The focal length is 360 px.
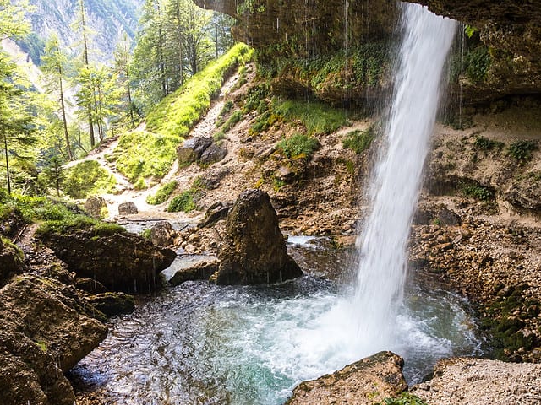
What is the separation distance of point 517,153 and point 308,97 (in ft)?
40.4

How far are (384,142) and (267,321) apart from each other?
1112 centimetres

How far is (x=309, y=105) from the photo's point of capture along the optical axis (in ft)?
71.1

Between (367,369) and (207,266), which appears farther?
(207,266)

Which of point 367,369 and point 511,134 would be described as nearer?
point 367,369

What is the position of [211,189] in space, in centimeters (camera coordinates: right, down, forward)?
(-350, -78, 2144)

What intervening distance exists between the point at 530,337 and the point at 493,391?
3.24 m

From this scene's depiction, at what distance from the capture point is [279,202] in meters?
17.2

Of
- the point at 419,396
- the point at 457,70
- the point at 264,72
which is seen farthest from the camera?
the point at 264,72

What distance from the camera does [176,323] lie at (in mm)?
8564

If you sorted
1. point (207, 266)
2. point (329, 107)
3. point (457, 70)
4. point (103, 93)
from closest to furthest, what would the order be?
point (207, 266) → point (457, 70) → point (329, 107) → point (103, 93)

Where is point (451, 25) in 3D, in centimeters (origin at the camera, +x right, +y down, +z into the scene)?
(687, -673, 1399)

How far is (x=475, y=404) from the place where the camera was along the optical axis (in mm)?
4738

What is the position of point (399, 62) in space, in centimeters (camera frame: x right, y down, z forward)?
(569, -619, 1623)

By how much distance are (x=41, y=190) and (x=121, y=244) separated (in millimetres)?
14405

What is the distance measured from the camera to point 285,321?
8.81 meters

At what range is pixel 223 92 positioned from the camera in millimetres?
34385

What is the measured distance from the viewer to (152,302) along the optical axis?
962 cm

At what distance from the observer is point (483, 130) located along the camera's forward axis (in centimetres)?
1415

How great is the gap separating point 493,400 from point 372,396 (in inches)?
59.6

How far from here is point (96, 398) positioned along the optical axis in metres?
5.76

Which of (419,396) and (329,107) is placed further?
(329,107)

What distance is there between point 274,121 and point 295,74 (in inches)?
123
